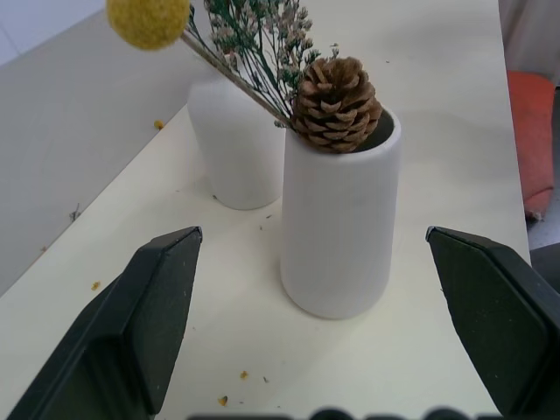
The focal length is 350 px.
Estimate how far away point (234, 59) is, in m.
0.138
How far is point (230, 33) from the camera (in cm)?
13.4
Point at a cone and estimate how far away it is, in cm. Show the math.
Position in the image: (337, 108)
Edge pixels: (323, 150), (353, 59)
Size in pixels = sqrt((353 - 323)^2 + (150 - 59)^2) = 96 px
Physical size: about 3.7 cm
Depth = focal length * physical size / size in pixels = 350 * 3.7 / 96 = 13.5 cm
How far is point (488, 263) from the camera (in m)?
0.075
